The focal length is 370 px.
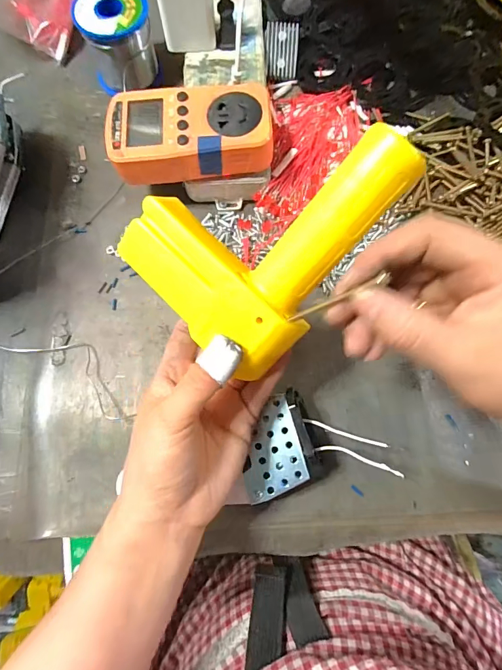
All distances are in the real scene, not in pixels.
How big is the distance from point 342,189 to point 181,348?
0.433 feet

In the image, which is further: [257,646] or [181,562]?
[257,646]

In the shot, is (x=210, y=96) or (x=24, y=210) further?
(x=24, y=210)

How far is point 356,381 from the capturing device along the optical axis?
0.968 ft

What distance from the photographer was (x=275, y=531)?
277 millimetres

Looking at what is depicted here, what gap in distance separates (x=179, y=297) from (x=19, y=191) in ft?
0.779

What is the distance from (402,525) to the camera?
273 millimetres

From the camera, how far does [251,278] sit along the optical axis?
0.676ft

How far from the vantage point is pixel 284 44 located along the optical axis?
14.14 inches

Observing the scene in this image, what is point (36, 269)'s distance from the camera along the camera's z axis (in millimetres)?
319

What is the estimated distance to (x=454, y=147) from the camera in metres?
0.346

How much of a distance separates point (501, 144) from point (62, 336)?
42.1 centimetres

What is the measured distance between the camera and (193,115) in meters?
0.283

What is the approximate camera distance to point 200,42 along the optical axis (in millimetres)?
337

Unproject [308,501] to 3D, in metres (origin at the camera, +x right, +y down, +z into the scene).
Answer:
(0.043, 0.124, 0.274)

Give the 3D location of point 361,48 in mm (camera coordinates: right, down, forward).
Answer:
(108, -281, 360)

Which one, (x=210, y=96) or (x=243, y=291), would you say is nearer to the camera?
(x=243, y=291)

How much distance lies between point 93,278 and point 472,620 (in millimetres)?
450

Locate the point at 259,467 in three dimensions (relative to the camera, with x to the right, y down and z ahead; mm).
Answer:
(6, 92, 256)

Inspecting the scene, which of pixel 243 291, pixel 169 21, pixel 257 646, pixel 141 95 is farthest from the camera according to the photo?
pixel 169 21

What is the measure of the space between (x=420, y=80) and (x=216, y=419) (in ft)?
1.240

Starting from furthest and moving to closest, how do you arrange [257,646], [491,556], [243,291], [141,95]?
[491,556] > [141,95] > [257,646] > [243,291]

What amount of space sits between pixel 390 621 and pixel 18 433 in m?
0.318
